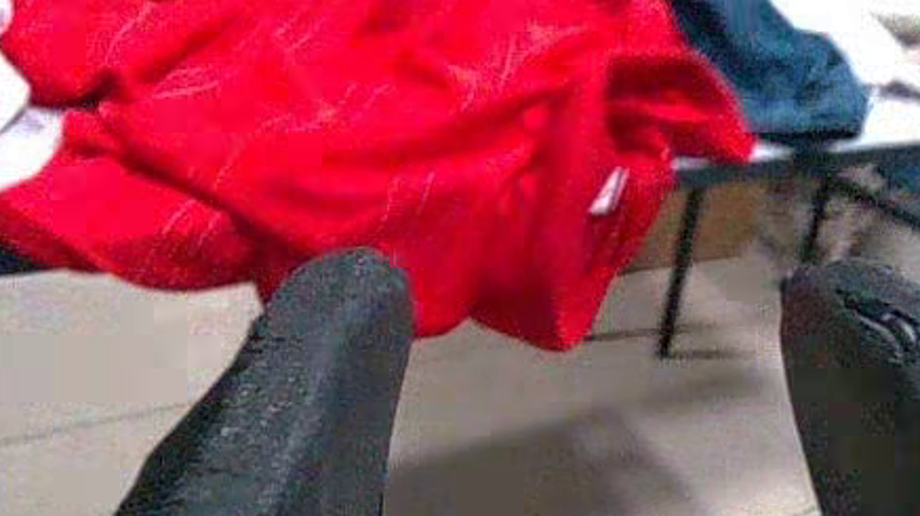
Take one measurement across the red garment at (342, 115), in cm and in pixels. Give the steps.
Real size ≈ 37.6 cm
Endpoints: (0, 42), (671, 185)
Size in the image = √((671 − 0)² + (185 − 42)²) = 686 px
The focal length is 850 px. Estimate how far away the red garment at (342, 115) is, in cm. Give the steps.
Distance = focal length × real size / size in the image = 850 × 37.6 / 686 = 46.6 cm
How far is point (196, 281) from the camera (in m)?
0.365
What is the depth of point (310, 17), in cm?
56.0
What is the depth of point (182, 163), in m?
0.377
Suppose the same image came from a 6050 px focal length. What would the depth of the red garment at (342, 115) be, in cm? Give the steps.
Distance = focal length × real size / size in the image = 6050 × 37.6 / 686 = 331.6 cm
